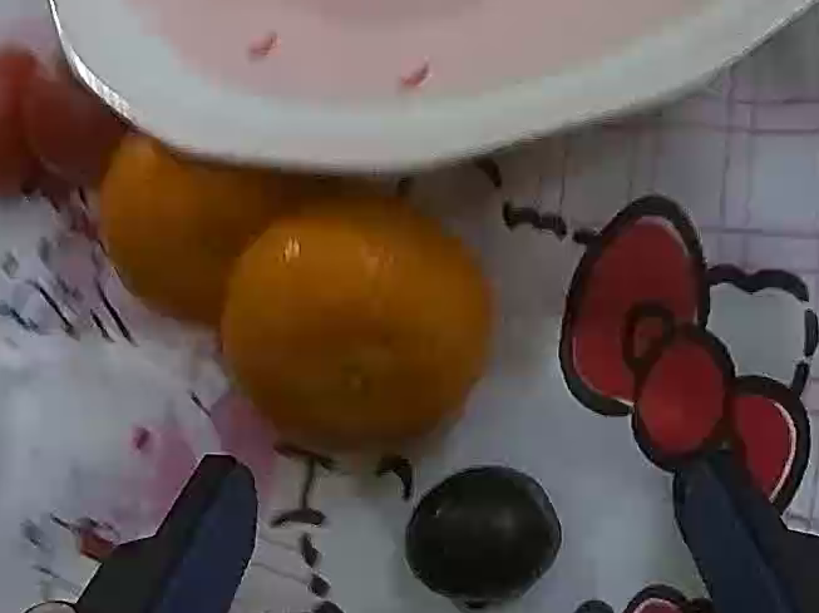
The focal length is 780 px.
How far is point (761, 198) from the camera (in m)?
0.12
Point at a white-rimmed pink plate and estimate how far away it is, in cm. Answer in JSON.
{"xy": [753, 23], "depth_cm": 9.8}
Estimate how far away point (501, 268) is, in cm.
13.8
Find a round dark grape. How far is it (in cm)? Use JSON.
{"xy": [484, 535], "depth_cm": 12.0}
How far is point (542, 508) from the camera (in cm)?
12.4
